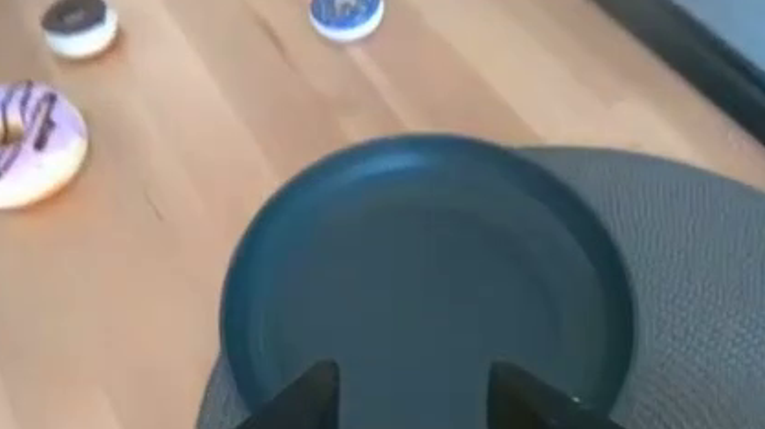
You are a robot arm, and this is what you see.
To approach the cream donut at pixel column 17, row 136 from its side facing away from the gripper, should you come in from the left or right, in the camera's view?
Answer: Left.
Seen by the camera, which item is not farther right, the cream donut at pixel column 17, row 136 or the blue donut at pixel column 334, row 11?
Answer: The cream donut.
